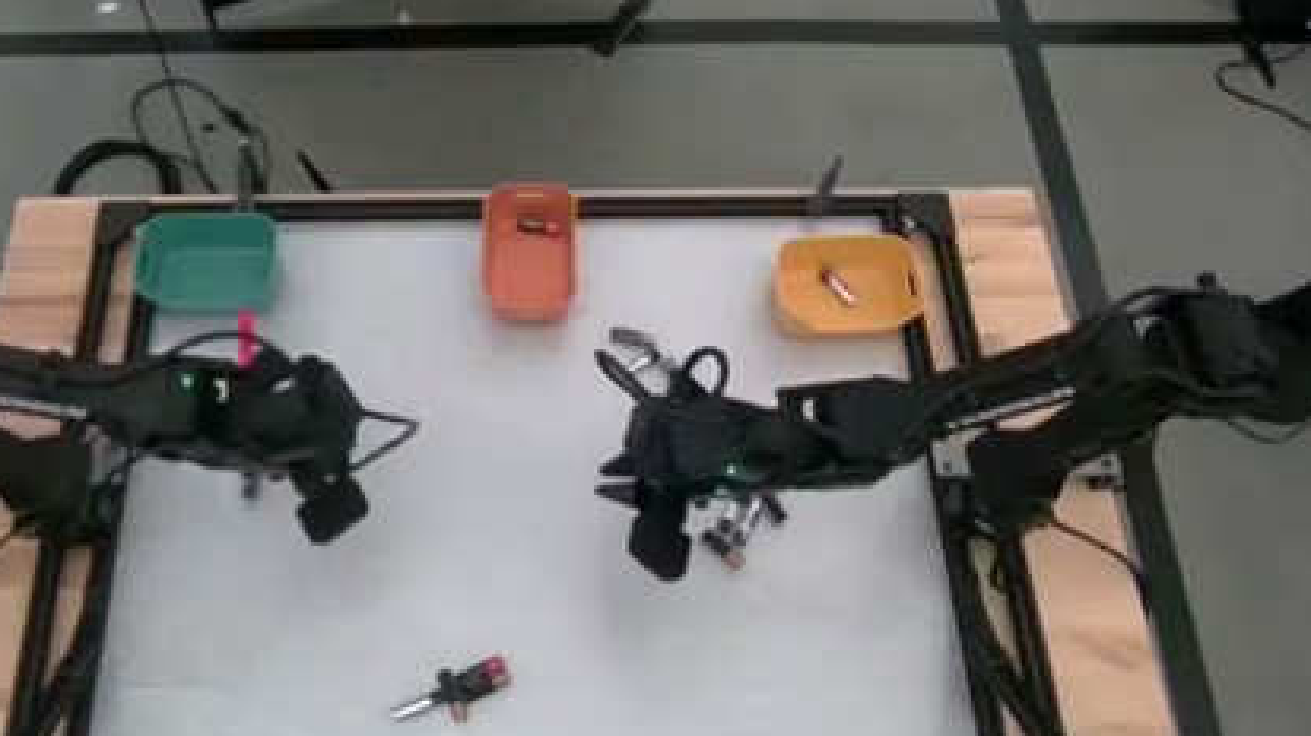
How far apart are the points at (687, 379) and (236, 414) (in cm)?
39.6
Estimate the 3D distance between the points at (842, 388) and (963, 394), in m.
0.087
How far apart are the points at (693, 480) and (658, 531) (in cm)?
5.4
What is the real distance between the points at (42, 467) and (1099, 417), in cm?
88.7
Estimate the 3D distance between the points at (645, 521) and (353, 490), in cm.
25.9
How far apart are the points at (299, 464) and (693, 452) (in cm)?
35.7
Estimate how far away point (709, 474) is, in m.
0.837
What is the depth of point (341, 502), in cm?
89.2
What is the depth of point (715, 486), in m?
0.845
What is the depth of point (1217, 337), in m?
0.685
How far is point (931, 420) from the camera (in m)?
0.740
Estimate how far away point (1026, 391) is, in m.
0.705
